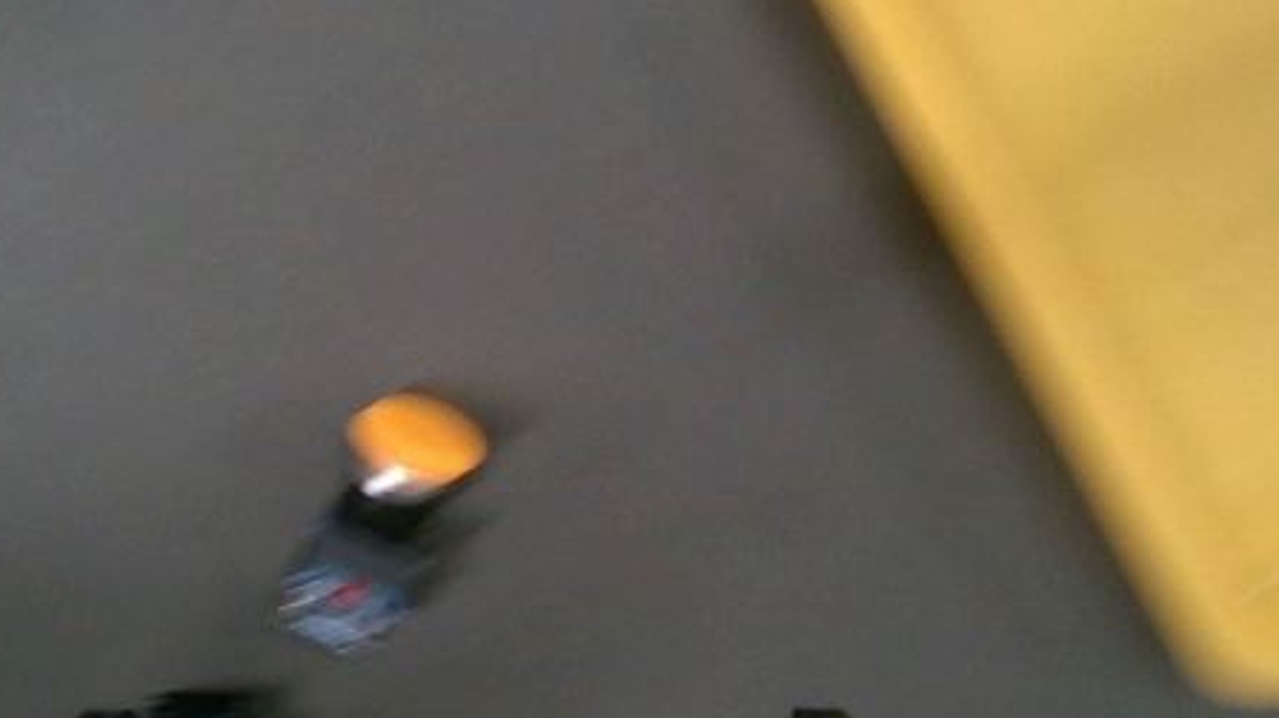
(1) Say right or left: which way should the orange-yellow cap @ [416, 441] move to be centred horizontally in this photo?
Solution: right
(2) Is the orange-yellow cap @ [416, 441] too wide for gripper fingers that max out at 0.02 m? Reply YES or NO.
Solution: YES
